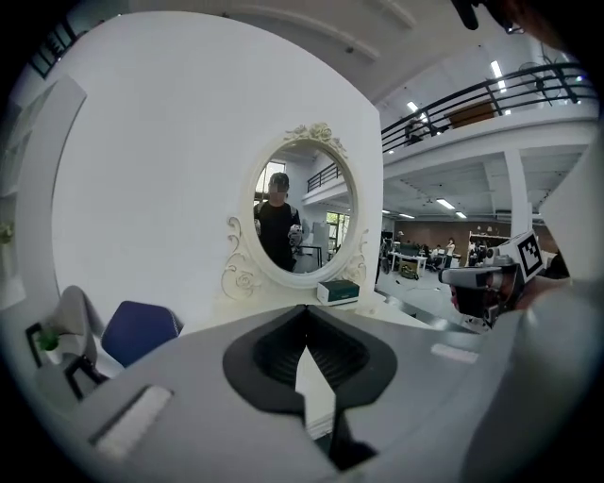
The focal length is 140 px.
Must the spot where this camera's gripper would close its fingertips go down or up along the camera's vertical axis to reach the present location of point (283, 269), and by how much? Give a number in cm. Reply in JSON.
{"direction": "down", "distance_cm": 6.1}

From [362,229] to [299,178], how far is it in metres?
0.369

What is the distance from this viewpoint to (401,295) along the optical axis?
8.140ft

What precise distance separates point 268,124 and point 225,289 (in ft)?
2.082

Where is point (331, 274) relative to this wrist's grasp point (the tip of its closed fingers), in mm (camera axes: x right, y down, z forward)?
(114, 96, 487)

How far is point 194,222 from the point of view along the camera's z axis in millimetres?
410

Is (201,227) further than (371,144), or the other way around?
(371,144)

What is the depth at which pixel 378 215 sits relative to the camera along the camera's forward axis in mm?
714

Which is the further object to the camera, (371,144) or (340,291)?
(371,144)

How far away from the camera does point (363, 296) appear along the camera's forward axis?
0.620 metres

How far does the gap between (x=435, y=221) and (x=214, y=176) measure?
5.780 m

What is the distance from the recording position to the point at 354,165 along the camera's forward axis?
599mm

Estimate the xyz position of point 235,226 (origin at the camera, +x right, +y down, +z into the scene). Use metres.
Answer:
(-0.228, -0.043, 0.450)

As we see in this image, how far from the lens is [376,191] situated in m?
0.695

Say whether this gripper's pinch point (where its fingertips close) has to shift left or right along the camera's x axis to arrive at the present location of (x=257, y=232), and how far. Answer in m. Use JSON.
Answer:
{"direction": "left", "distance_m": 0.169}

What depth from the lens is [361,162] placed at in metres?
0.628

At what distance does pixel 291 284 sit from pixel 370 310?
1.233ft

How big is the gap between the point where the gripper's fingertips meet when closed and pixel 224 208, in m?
0.452

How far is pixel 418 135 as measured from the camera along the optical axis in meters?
1.751

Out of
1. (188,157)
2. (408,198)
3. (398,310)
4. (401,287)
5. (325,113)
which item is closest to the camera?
(188,157)

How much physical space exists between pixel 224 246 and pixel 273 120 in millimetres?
512

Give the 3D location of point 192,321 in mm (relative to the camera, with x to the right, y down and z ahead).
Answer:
(-427, 314, 418)

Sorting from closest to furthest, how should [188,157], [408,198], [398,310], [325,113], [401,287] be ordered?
[188,157]
[325,113]
[398,310]
[401,287]
[408,198]

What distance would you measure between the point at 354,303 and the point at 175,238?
0.722m

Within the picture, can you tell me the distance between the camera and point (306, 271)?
0.576 m

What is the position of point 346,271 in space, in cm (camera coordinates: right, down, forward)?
(19.9, 14.6, 63.0)
